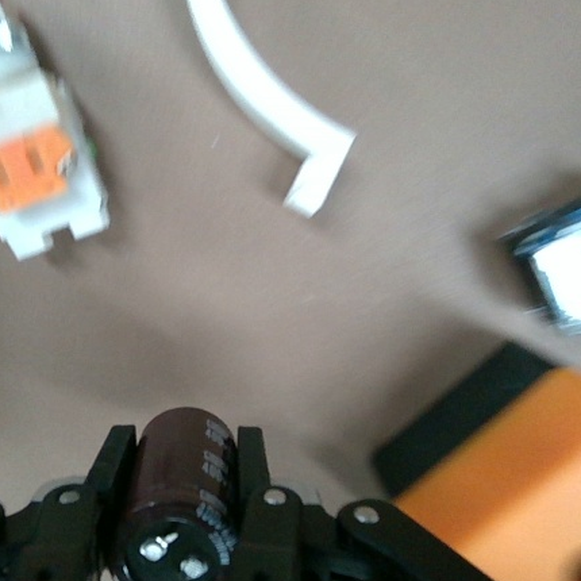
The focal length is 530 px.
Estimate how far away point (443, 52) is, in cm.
17.4
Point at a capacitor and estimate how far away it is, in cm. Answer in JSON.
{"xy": [176, 539], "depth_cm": 10.6}
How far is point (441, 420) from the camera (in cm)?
19.0
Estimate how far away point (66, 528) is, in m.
0.103
